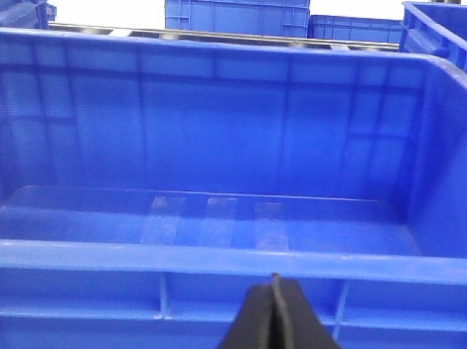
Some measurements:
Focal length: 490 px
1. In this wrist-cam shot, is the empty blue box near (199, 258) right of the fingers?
nope
